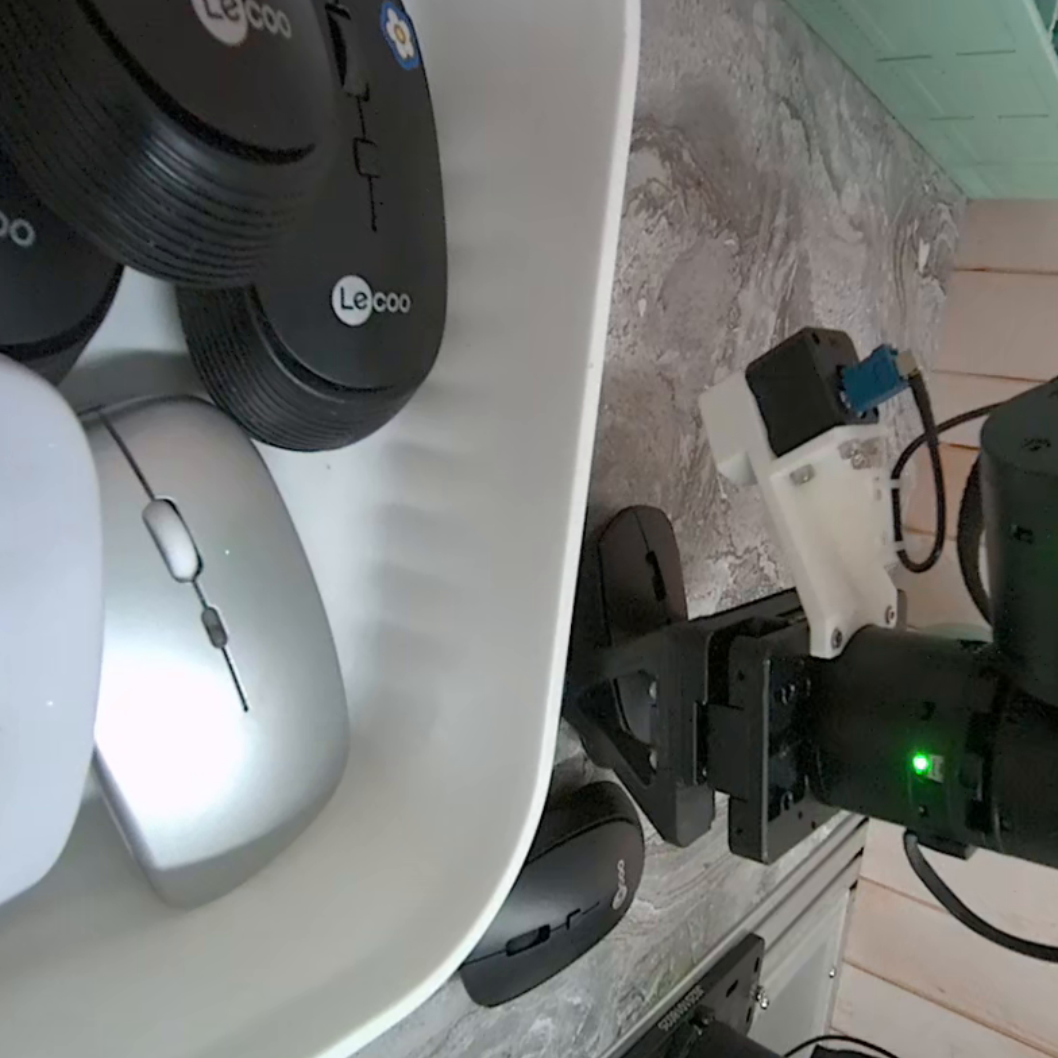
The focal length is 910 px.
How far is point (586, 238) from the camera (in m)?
0.20
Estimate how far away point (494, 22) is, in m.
0.20
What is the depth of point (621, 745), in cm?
30.8
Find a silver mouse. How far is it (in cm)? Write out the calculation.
Pixel: (221, 726)
Edges: (212, 407), (226, 891)
Size in pixels = sqrt((226 - 212)**2 + (891 - 407)**2) = 484 px
Real size ~ 10.4 cm
Depth = focal length * real size / size in pixels = 910 * 10.4 / 484 = 19.6 cm
